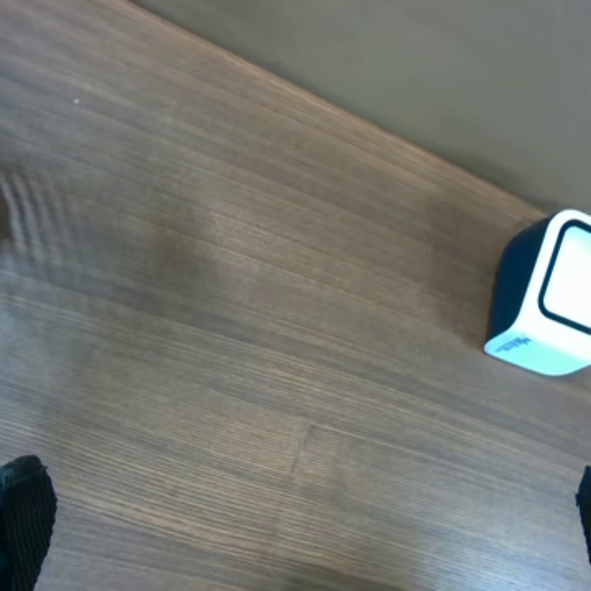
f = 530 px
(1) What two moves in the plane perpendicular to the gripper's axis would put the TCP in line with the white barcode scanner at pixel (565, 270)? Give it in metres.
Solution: right: 0.198; down: 0.097
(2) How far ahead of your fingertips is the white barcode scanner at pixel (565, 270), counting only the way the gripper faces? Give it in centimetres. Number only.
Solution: 32.3
